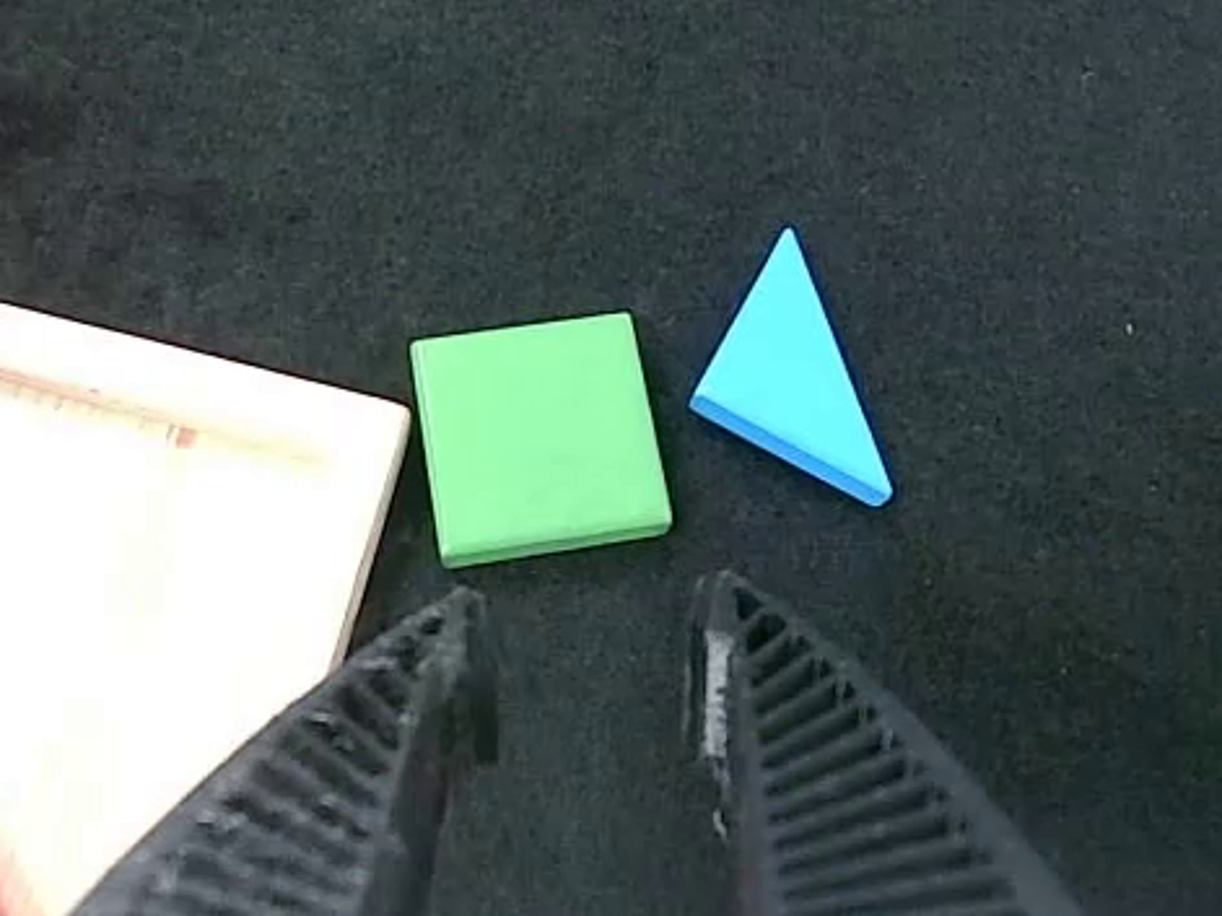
(1) Do you know how wide the green square @ (540, 450) is? (Unit: millimeters) Roughly is fine.
Solution: Looks like 35 millimeters.
(2) Estimate how far from the lens the blue triangle @ (777, 387) is. (Unit: millimeters) Roughly is fine.
Solution: The blue triangle @ (777, 387) sits about 185 millimeters away.
(3) how far away is the green square @ (540, 450) from the camera in this shot
(Unit: millimeters) Roughly is fine.
Solution: Roughly 179 millimeters from the viewpoint.
